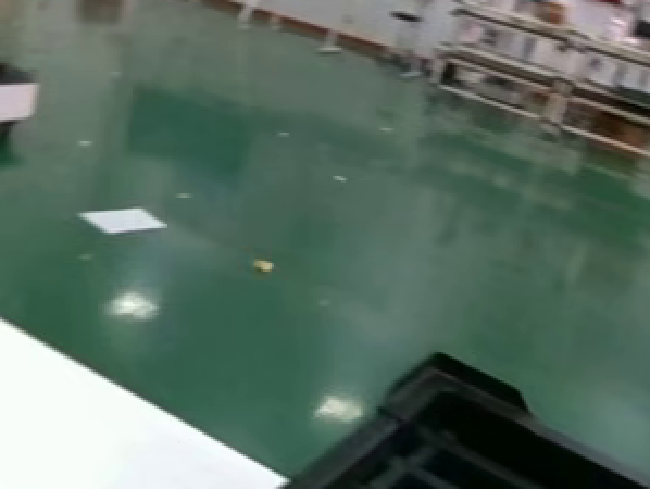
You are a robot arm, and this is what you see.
Taking the point at (396, 453) as the reference, how far behind it is the point at (301, 318) in depth (metres)? Number only. 2.16
From this vantage point, how far off is the point at (561, 266) (metres)? Number only. 3.69
Is the point at (333, 151) nearer the camera than the point at (496, 357), or is it the reverse? point at (496, 357)
Can you tell how far the point at (238, 148) is from the camera (metres)? Number only. 4.19
In this picture, how far from the camera is the point at (475, 350) (metres)? Number only. 2.73
